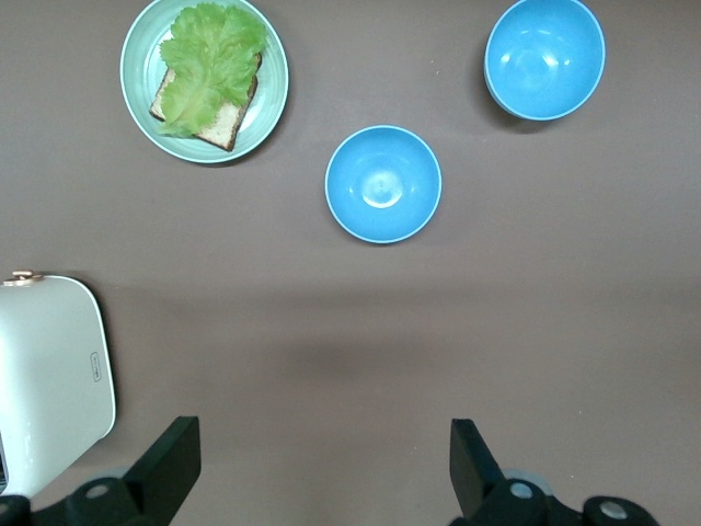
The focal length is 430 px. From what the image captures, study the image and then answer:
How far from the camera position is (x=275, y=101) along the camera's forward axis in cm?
51.4

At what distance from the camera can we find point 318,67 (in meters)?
0.521

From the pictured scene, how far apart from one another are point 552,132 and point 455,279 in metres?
0.222

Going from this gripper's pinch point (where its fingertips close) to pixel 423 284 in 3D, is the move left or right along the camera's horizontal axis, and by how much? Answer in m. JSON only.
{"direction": "right", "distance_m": 0.102}

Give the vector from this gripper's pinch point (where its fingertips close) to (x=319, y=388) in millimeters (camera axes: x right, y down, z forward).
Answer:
(-37, 104, 420)

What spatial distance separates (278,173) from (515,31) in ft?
1.089

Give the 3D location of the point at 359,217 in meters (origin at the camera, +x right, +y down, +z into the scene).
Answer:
(0.007, -0.063, 0.530)

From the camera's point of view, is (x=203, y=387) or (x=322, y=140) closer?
(x=322, y=140)

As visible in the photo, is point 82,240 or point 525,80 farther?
point 82,240

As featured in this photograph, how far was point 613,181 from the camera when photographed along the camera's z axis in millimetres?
539

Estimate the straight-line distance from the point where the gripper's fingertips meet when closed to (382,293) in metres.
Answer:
0.403

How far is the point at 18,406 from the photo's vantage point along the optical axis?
0.413 m

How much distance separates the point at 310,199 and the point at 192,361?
0.274 metres

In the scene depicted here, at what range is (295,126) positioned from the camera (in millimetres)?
532

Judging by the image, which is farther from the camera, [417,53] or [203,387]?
[203,387]

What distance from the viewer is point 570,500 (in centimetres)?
60.9

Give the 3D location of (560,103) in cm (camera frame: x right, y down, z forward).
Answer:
(24.6, -19.6, 50.3)

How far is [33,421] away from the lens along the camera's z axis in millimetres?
428

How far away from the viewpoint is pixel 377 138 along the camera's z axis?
1.645 feet

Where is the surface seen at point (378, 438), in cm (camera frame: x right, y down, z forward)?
(3.4, 24.1, 59.6)

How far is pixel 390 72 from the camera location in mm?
521

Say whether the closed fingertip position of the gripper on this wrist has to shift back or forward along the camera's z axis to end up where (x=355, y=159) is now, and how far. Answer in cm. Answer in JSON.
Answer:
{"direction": "forward", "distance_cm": 34.8}

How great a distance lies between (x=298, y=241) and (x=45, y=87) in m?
0.367

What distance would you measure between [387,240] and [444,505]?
40.1 centimetres

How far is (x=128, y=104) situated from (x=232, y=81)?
0.131 metres
